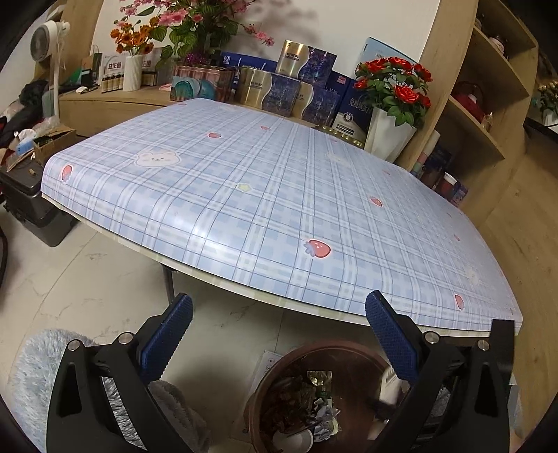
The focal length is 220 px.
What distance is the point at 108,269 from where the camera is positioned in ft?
1.86

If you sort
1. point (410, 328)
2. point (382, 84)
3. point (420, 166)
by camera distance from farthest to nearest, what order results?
point (420, 166) → point (382, 84) → point (410, 328)

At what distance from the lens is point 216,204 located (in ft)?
0.73

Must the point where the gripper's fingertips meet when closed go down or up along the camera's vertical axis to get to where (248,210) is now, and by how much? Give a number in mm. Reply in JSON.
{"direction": "up", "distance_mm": 57}

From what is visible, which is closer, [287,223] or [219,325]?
[287,223]

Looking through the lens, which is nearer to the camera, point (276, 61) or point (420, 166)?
point (420, 166)

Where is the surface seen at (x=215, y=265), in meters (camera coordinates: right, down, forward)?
(-0.057, 0.031, 0.189)

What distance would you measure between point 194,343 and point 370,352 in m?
0.47

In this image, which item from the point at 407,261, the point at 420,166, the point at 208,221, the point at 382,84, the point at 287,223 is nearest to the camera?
the point at 208,221

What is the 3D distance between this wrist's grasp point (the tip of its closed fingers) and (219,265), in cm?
7.9

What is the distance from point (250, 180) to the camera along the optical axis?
27.8cm

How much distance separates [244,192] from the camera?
0.25 metres

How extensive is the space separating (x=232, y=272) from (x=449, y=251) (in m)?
0.42

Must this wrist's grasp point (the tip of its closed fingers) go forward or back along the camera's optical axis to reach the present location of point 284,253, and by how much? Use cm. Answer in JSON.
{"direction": "forward", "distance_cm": 7.3}

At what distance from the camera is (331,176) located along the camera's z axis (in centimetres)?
36.9

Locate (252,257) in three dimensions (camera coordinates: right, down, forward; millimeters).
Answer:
(-23, 24, 195)

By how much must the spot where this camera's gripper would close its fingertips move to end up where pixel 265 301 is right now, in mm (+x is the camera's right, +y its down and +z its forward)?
(-11, 31, 64)

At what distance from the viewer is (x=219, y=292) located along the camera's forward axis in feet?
2.22

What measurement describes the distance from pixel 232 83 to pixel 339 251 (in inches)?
33.24

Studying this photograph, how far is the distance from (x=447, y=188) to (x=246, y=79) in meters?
0.95

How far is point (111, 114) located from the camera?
656 millimetres

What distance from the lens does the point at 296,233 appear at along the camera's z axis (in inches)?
8.88

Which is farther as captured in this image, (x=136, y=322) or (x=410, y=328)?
(x=136, y=322)

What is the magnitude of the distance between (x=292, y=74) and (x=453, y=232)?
792 millimetres

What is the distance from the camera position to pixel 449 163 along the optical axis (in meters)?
0.83

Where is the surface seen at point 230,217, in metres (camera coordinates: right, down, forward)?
(-0.048, -0.014, 0.213)

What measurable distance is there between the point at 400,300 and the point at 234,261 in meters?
0.19
